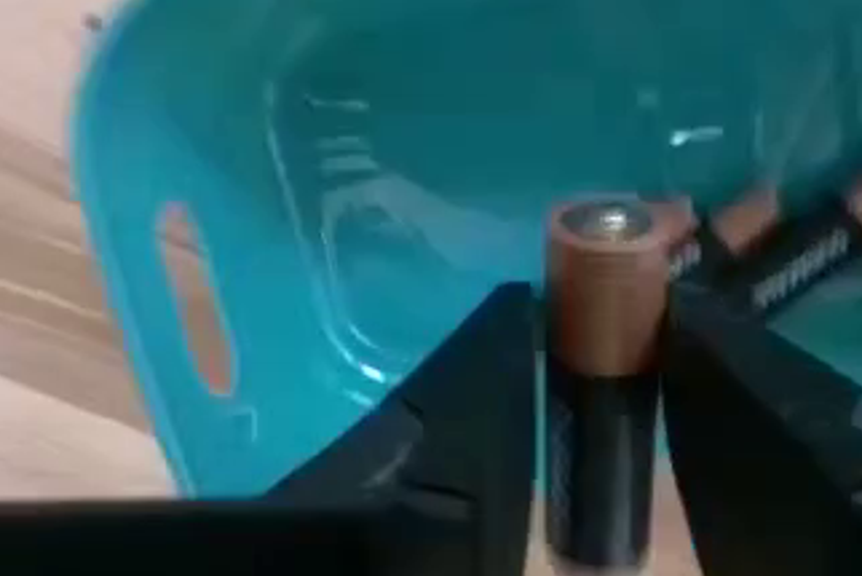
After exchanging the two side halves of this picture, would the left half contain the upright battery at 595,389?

yes

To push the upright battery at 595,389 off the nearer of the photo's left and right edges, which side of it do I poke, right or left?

left

